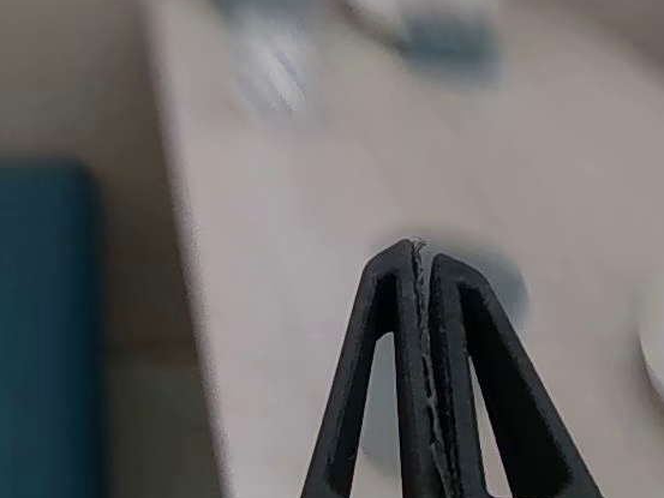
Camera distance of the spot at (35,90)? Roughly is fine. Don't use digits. one thousand two hundred forty-eight millimetres
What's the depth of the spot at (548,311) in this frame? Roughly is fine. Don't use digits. five hundred sixty-one millimetres
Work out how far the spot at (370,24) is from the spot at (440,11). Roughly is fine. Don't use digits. ninety-six millimetres
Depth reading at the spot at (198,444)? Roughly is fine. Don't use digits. one thousand three hundred twenty-five millimetres
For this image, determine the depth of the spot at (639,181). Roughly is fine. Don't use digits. seven hundred sixty millimetres
